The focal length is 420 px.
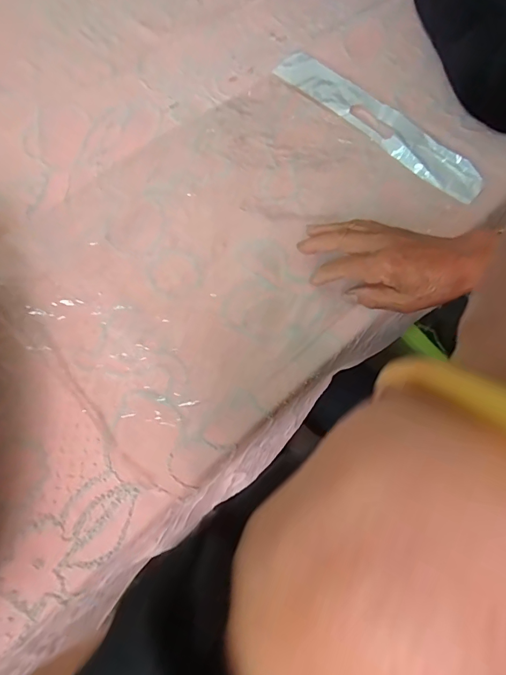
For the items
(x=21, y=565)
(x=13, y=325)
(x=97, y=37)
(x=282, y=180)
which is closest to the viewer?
(x=21, y=565)

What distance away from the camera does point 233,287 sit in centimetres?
41.7

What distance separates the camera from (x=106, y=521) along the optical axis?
323 mm

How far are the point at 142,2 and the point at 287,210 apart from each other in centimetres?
44.3

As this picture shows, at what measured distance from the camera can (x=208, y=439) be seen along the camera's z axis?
0.348 m

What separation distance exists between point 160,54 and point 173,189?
9.45 inches

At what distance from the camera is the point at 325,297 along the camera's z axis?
409mm

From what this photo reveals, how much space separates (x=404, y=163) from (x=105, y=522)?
476mm

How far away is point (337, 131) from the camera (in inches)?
19.54

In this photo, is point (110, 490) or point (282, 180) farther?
point (282, 180)

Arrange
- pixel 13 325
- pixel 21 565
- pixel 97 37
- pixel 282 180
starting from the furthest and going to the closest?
1. pixel 97 37
2. pixel 282 180
3. pixel 13 325
4. pixel 21 565

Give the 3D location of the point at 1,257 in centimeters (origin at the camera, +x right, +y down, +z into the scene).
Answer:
(-24.6, -7.9, 41.5)

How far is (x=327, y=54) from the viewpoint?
57.5cm

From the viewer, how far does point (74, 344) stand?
0.382m

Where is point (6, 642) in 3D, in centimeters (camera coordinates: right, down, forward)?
(-16.9, 21.0, 29.2)

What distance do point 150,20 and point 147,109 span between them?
18.5 centimetres

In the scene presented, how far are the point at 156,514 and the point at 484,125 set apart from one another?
56.4cm

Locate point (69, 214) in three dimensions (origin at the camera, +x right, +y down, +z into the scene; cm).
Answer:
(-19.5, -13.2, 44.8)

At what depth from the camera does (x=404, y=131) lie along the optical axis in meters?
0.485

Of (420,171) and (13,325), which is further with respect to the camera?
(420,171)

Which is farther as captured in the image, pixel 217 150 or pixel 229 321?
pixel 217 150

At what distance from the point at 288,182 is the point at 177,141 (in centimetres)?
14.5

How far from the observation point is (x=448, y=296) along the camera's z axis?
1.167 feet
